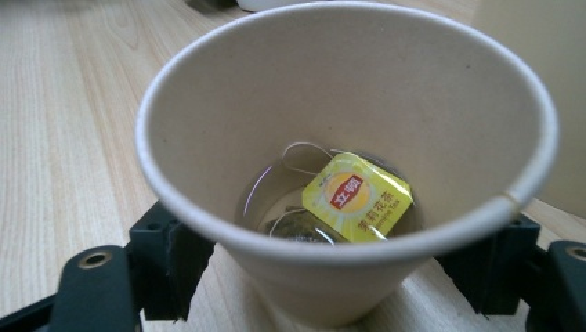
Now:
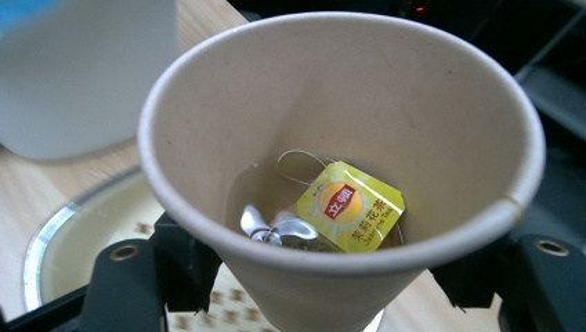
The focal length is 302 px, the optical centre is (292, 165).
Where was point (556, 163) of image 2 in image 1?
out of view
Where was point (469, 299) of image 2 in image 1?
on the gripper
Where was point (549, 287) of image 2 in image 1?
on the gripper
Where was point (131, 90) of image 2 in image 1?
out of view
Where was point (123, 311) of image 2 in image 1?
on the gripper
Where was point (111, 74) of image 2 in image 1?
out of view
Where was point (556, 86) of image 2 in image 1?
out of view
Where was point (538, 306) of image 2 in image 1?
on the gripper
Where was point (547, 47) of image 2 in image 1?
out of view
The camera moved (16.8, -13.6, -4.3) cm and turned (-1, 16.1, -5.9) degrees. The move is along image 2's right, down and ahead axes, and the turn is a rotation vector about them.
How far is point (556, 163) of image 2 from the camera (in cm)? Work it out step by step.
Same point in image 1: out of view, so can't triangulate
Depth ≈ 155.7 cm
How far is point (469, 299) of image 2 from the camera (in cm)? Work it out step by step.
Same point in image 1: it moves with the camera, so can't triangulate
Depth ≈ 7.2 cm
